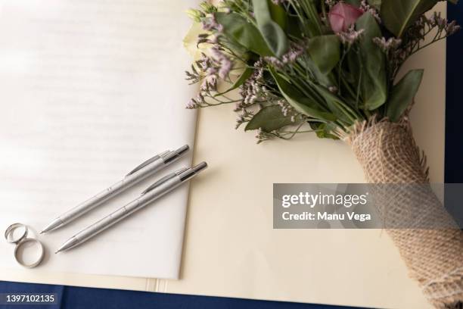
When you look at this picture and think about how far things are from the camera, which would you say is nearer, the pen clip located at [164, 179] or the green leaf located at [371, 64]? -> Looks like the green leaf.
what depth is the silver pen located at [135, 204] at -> Somewhere near 21.6 inches.
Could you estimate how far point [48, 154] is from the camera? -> About 22.5 inches from the camera.
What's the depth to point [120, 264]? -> Approximately 21.5 inches.
